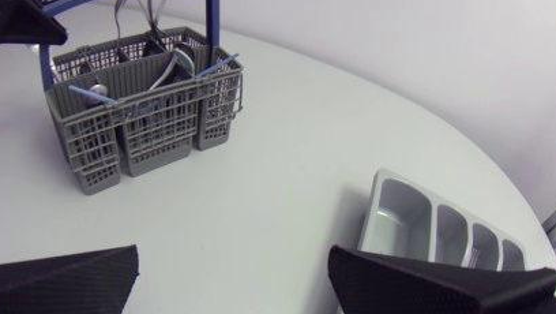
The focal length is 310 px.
Judging by depth only, is the spot at x=380, y=92 nearer to the viewer than the spot at x=368, y=245? True or false? false
Tell me how far into the scene the spot at x=424, y=137 sits, measured from the camera. I need it in m. Roughly is fine. about 0.58 metres
Say the depth of the spot at x=455, y=260. I need it in m. Roughly is fine. about 0.33 metres
Is the gap between the camera and the spot at x=75, y=78 smaller than 0.21 metres? True or false? false
